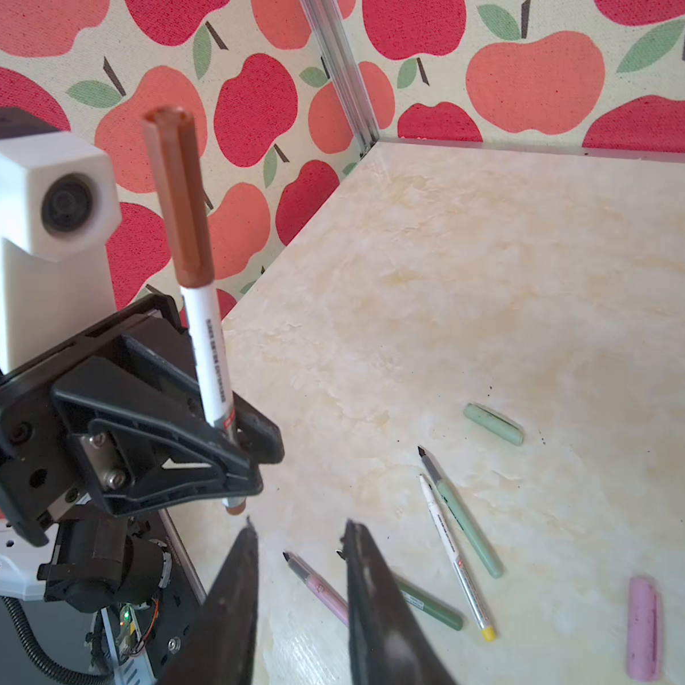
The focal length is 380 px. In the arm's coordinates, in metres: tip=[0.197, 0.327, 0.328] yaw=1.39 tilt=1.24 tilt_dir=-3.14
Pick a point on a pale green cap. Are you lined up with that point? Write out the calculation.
Pale green cap: pixel (493, 423)
Where the gripper would land, going straight down: (484, 643)
Gap right in the picture ≈ 0.060 m
Gap up in the picture ≈ 0.158 m
Picture right, in the arm's axes = (cos(yaw), sin(yaw)) = (cos(1.39), sin(1.39)) = (0.180, 0.984)
Picture up, in the arm's axes = (-sin(yaw), cos(yaw)) = (-0.984, 0.180)
Move = gap right × picture right + gap up × picture up = 0.060 × (0.180, 0.984) + 0.158 × (-0.984, 0.180) = (-0.145, 0.087) m
New position = tip + move = (0.197, 0.327) + (-0.145, 0.087) = (0.052, 0.414) m
Distance to move = √((-0.145)² + 0.087²) = 0.169 m
Lined up (within 0.02 m)? 0.169 ≥ 0.02, so no
